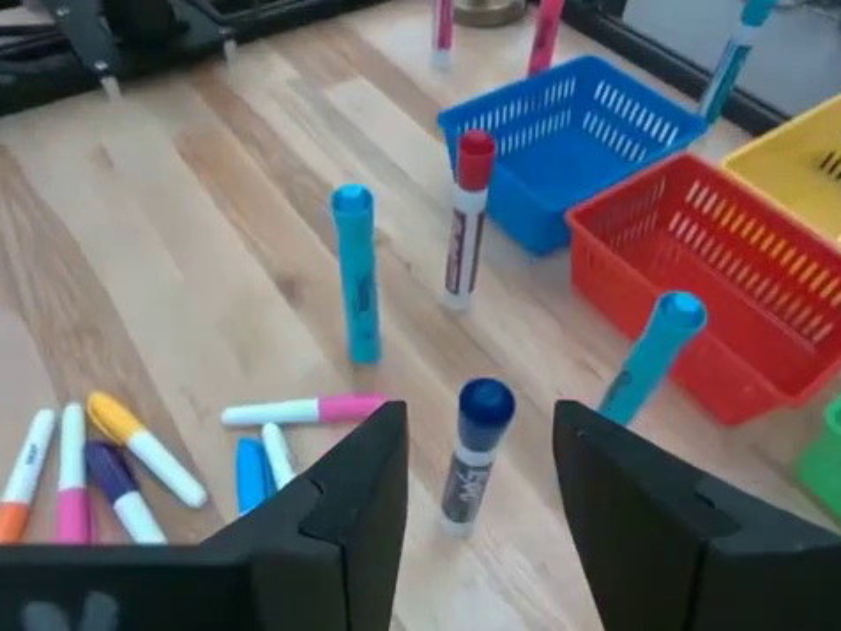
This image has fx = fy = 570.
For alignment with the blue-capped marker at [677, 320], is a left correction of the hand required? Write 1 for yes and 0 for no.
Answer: 0
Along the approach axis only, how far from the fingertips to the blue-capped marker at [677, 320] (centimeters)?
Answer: 10.0 centimetres
